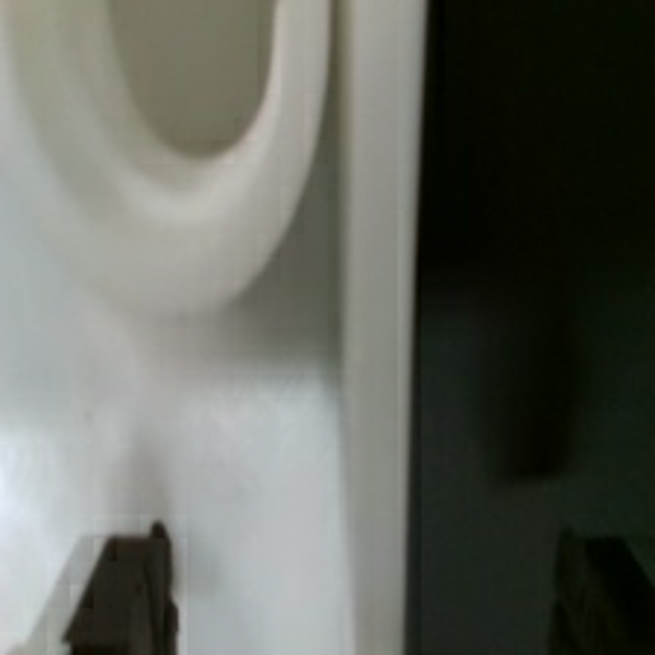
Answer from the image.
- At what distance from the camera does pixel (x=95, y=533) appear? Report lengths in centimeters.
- Maybe 10.1 cm.
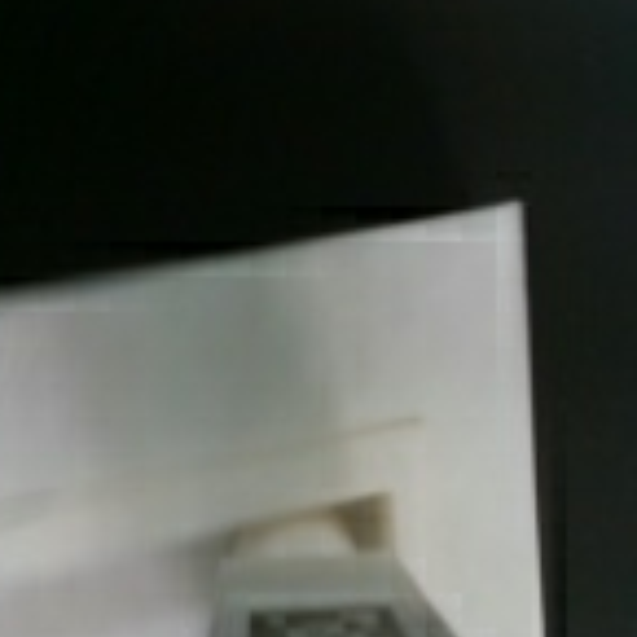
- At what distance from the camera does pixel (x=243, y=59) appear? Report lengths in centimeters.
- Maybe 15.1 cm.
